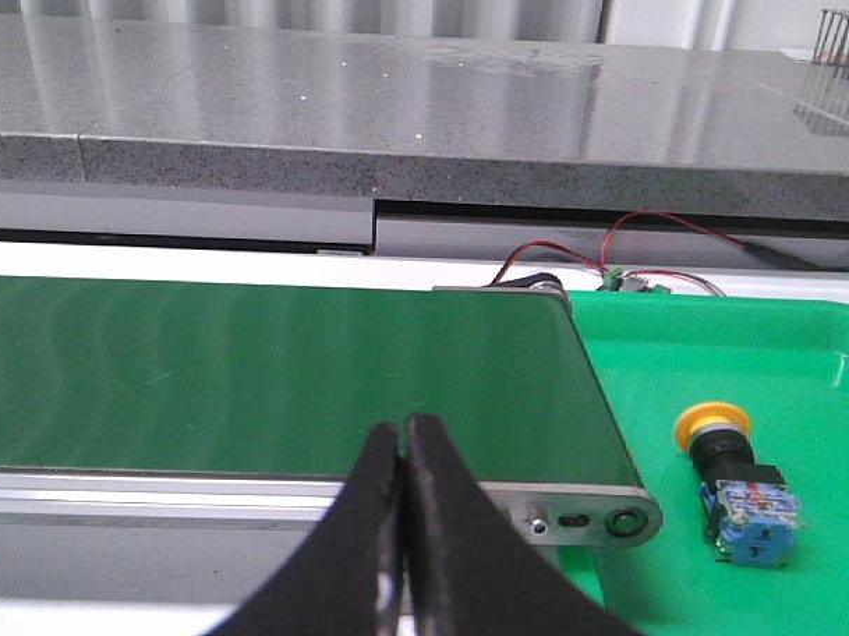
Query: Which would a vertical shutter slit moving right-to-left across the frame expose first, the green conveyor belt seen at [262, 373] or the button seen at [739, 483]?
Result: The button.
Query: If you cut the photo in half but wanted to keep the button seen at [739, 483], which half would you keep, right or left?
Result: Right.
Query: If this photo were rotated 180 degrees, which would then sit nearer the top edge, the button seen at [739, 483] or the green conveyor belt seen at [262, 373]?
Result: The button.
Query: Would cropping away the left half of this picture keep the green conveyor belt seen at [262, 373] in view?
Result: No.
